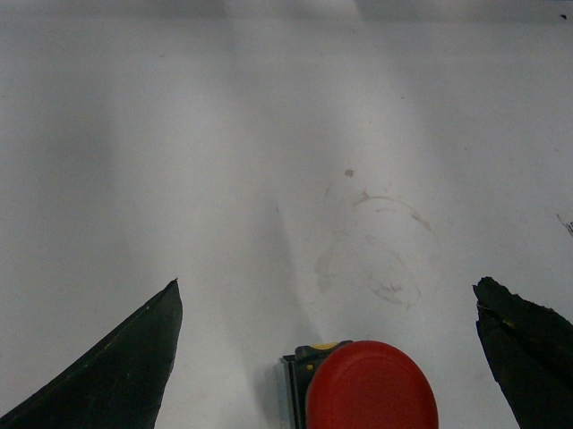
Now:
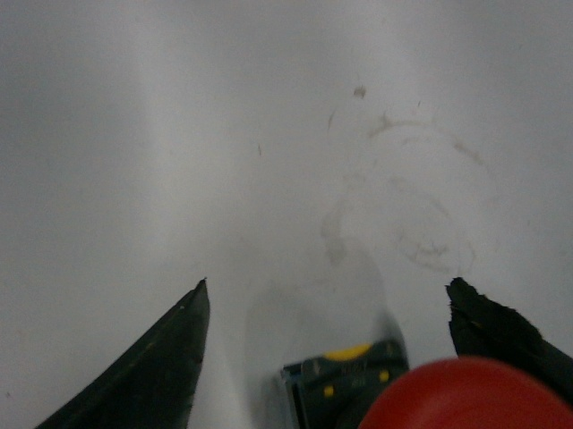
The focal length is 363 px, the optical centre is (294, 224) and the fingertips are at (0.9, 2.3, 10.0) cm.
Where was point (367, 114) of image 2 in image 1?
[353, 189]
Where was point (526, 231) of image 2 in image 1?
[458, 280]
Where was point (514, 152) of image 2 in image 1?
[454, 224]
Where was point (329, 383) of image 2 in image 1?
[310, 362]
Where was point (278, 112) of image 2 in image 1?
[291, 182]
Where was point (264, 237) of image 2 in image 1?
[274, 269]
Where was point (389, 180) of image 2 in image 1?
[364, 236]
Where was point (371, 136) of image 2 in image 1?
[354, 204]
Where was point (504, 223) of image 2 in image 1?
[442, 274]
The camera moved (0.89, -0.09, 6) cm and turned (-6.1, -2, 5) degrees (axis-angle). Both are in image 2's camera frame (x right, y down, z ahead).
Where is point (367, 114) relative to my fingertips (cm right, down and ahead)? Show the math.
In image 1: (353, 189)
Lens distortion: small
Corrected for the turn = (353, 189) rotated by (6.1, 2, -5) degrees = (362, 143)
Parallax in y = 143 - 114 = 29 px
Pixels from centre = 143 - 224 = -81 px
Depth = (focal length * move down - pixels from centre * move ahead) / parallax = (363 * (-0.09) - (-81) * 6) / 29 = (-32.67 - (-486)) / 29 = 453.33 / 29 = 15.6 cm
Right of the camera = (x - centre x) * depth / focal length = (367 - 294) * 15.6 / 363 = 3.1 cm
Down from the camera = (y - centre y) * depth / focal length = (114 - 224) * 15.6 / 363 = -4.7 cm
Offset = (right, down, depth) - fingertips = (3.1, -4.7, 15.6) - (0.9, 2.3, 10.0) = (2.2, -7.0, 5.6) cm
Would closing now pinch that exact spot? no
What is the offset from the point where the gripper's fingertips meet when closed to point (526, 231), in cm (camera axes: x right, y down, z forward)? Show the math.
In image 1: (458, 280)
Lens distortion: small
Corrected for the turn = (458, 280) rotated by (6.1, 2, -5) degrees = (475, 226)
Parallax in x = 475 - 526 = -51 px
Pixels from centre = 475 - 294 = 181 px
Depth = (focal length * move right - pixels from centre * move ahead) / parallax = (363 * 0.89 - 181 * 6) / (-51) = (323.07 - 1086) / (-51) = -762.93 / (-51) = 15.0 cm
Right of the camera = (x - centre x) * depth / focal length = (526 - 294) * 15.0 / 363 = 9.6 cm
Down from the camera = (y - centre y) * depth / focal length = (231 - 224) * 15.0 / 363 = 0.3 cm
Offset = (right, down, depth) - fingertips = (9.6, 0.3, 15.0) - (0.9, 2.3, 10.0) = (8.7, -2.0, 5.0) cm
Would closing now pinch that exact spot? no
